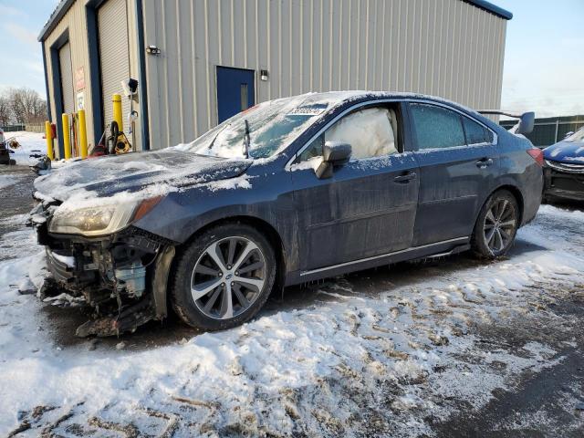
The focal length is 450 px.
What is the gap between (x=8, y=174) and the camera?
47.2 ft

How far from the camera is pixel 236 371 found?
2414 millimetres

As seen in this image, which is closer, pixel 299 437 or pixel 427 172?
pixel 299 437

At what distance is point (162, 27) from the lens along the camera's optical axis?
8414 mm

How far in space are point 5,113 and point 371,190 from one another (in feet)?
295

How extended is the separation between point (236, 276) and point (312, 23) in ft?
29.4

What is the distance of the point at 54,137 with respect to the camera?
15898mm

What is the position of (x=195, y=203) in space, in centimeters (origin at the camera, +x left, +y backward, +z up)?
(59, -276, 10)

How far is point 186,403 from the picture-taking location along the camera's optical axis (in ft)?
7.07

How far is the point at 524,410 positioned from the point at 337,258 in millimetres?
1579

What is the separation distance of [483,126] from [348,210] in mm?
2026

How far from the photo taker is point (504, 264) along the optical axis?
14.9 ft

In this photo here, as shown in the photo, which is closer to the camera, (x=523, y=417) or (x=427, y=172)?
(x=523, y=417)

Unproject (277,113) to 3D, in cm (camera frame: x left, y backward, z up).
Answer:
(12, -385, 90)

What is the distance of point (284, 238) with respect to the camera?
10.2 feet

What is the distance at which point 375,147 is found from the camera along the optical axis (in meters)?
3.69

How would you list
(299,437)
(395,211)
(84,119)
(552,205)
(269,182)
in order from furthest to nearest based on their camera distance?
1. (84,119)
2. (552,205)
3. (395,211)
4. (269,182)
5. (299,437)

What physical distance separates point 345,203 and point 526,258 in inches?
98.5

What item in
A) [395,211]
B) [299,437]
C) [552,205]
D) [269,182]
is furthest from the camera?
[552,205]

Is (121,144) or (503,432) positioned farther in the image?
(121,144)

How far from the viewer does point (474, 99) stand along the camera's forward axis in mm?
15195

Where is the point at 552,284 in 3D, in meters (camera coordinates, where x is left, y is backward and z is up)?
(-2.29, -3.99, -0.57)

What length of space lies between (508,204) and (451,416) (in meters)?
3.09
